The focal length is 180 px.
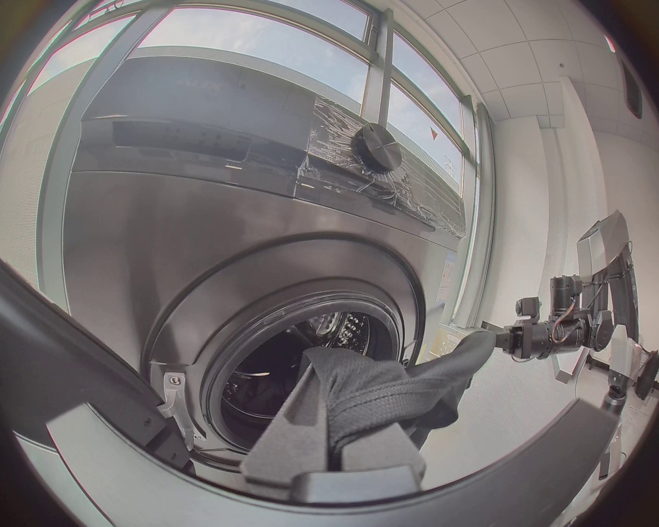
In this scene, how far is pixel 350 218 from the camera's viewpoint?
18.0 cm

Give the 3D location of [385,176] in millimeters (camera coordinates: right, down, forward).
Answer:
(64, -99, 186)

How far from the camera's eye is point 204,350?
139mm

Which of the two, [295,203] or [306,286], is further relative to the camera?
[306,286]

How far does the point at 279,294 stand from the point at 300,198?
0.093m

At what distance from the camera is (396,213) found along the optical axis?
0.210 m

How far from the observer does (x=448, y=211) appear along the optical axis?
0.276 metres

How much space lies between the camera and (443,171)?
1.387 m

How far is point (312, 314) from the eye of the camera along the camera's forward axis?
0.185 metres

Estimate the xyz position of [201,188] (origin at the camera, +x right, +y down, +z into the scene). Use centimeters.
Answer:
(-9.6, -5.6, 11.1)

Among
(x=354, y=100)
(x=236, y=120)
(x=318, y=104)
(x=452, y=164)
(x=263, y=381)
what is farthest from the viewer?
(x=452, y=164)

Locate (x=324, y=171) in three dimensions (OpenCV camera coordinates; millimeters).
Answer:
(-4, -83, 152)

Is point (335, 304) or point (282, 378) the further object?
point (282, 378)

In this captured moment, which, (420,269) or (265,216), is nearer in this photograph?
(265,216)

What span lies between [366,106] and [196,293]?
125.7cm

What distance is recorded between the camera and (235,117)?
10.4 centimetres

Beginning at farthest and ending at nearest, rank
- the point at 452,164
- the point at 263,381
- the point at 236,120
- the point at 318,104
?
the point at 452,164, the point at 263,381, the point at 318,104, the point at 236,120

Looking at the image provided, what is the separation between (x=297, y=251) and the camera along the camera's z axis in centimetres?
16.7

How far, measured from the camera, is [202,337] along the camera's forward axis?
0.449 feet

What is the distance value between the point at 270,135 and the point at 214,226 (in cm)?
8.5

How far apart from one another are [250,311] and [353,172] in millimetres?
167

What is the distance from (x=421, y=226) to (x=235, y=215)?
241 millimetres

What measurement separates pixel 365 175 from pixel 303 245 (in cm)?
9.6
